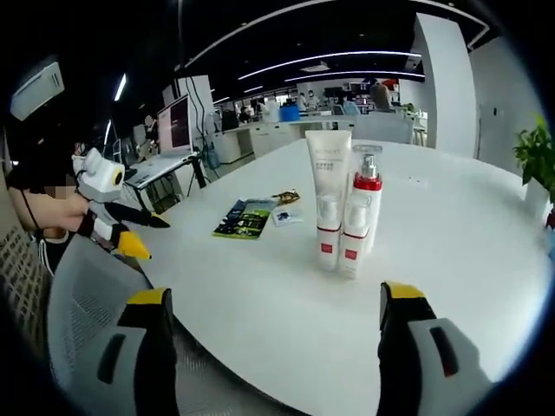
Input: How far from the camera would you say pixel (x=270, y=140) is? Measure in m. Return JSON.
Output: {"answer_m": 2.813}
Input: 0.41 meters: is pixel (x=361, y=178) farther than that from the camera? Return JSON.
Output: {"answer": false}
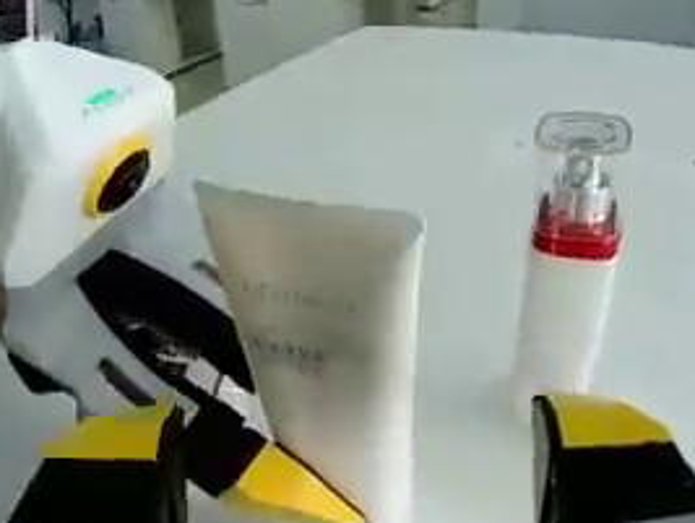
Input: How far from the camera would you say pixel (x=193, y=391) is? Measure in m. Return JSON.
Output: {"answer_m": 0.172}
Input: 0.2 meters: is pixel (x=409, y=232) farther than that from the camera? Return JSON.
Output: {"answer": false}
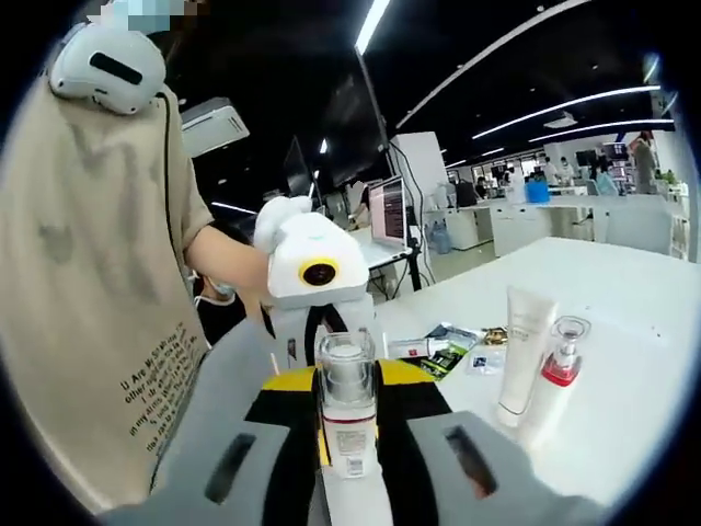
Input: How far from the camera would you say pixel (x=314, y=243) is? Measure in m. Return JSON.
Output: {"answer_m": 0.146}
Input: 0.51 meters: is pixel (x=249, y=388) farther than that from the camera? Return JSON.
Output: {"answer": false}
